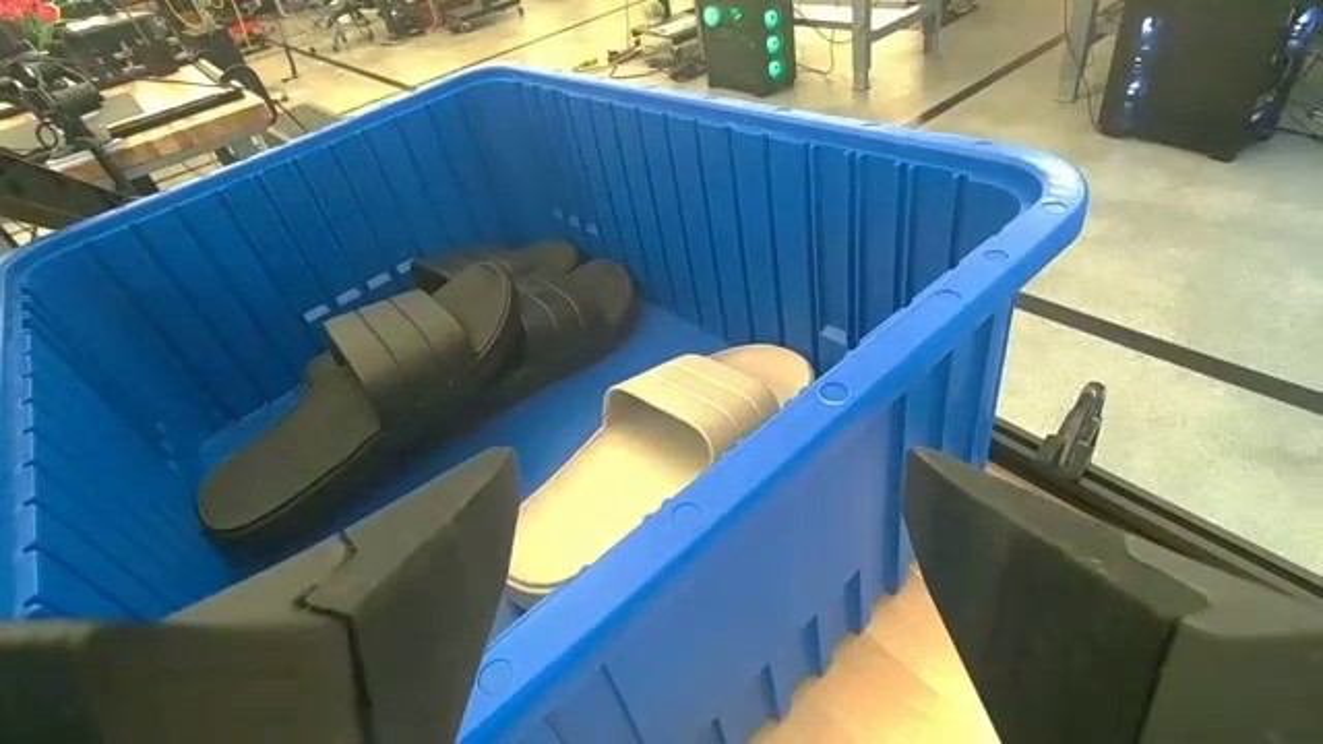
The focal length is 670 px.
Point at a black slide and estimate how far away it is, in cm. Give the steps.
Location: (424, 344)
Edges: (200, 516), (509, 276)
Size in pixels = √((509 − 200)² + (516 − 276)²) = 391 px
Real size ≈ 27.4 cm
Distance = focal length × real size / size in pixels = 670 × 27.4 / 391 = 47.0 cm
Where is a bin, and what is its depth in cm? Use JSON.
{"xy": [842, 238], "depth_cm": 40.7}
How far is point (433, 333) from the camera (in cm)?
47.5
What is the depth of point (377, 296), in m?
0.65
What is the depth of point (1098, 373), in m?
1.56
